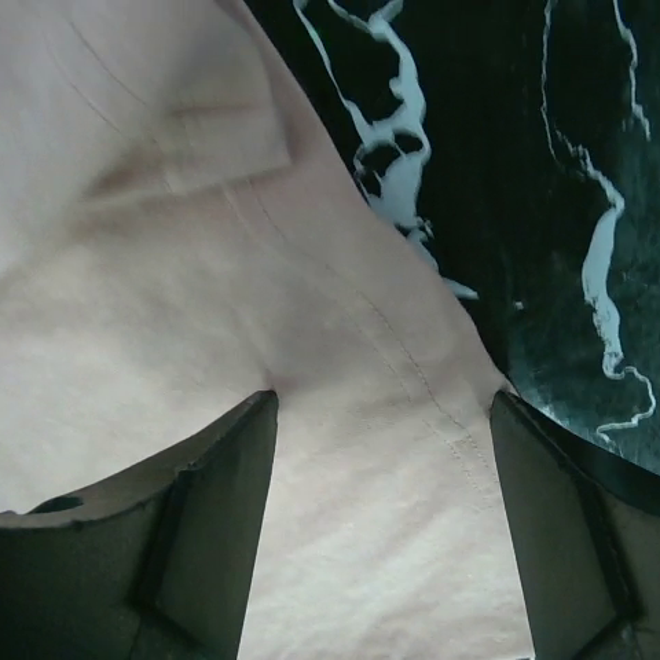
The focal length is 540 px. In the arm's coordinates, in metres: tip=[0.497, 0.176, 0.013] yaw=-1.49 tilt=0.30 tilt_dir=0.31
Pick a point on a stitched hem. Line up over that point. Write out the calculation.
Stitched hem: pixel (425, 385)
Spot straight below the gripper: (383, 399)
Offset right in the picture ≈ 0.012 m
Offset up in the picture ≈ 0.006 m
Picture right, in the arm's axes = (cos(yaw), sin(yaw)) = (cos(-1.49), sin(-1.49)) = (0.081, -0.997)
Picture up, in the arm's axes = (-sin(yaw), cos(yaw)) = (0.997, 0.081)
Move = offset right · picture right + offset up · picture up = 0.012 · (0.081, -0.997) + 0.006 · (0.997, 0.081) = (0.007, -0.011) m
Goal = tip + move = (0.497, 0.176) + (0.007, -0.011) = (0.504, 0.165) m
Length of the move = √(0.007² + (-0.011)²) = 0.013 m
Lined up before moving (within 0.02 m)? 0.013 < 0.02, so yes
